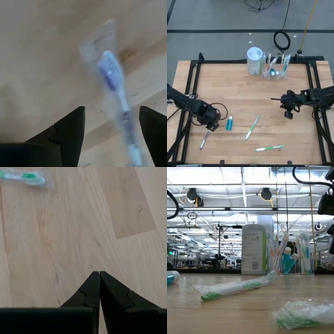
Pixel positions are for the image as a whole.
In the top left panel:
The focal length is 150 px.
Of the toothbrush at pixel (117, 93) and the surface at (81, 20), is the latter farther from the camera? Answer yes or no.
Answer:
no
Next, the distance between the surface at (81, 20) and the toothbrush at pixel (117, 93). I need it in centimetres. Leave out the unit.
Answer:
7.1
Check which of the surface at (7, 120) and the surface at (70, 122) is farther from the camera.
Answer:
surface at (7, 120)
